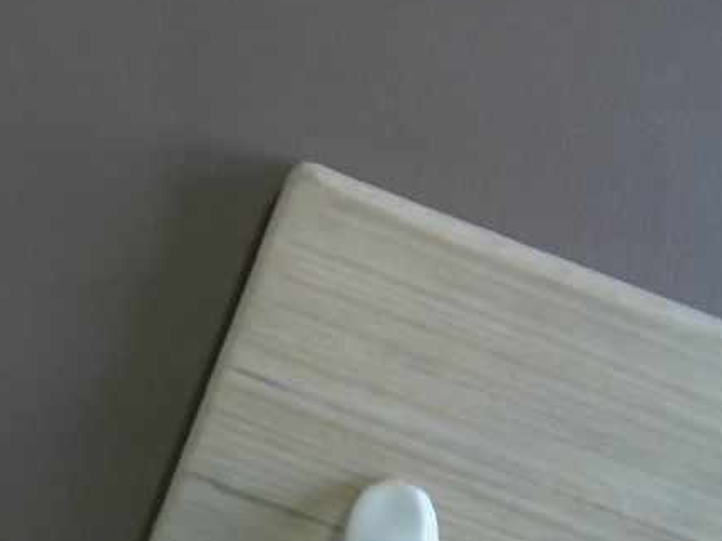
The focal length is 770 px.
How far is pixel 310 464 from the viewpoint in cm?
15.1

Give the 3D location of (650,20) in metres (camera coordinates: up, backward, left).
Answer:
(0.050, -0.156, -0.058)

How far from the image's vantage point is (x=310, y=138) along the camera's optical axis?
0.514ft

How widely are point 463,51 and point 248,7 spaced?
0.144 ft

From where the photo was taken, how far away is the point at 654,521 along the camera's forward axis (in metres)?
0.156

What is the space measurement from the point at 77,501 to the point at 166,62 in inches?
3.79

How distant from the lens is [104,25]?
151 mm

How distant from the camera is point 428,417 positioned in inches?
5.92

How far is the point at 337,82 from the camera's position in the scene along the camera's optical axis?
15.5 cm

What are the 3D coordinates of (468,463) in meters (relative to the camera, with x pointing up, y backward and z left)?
(-0.037, -0.152, -0.021)

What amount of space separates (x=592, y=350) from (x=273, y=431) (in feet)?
0.205

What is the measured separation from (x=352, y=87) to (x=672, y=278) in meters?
0.077

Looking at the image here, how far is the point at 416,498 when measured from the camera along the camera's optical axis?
0.148 metres

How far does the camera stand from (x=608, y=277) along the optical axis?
15.1 cm

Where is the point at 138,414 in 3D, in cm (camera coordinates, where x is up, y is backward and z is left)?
(-3.1, -16.5, 4.8)

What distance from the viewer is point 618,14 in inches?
6.12

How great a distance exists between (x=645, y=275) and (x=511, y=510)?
2.19 inches

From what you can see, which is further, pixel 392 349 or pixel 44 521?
pixel 44 521

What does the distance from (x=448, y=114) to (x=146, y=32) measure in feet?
0.206
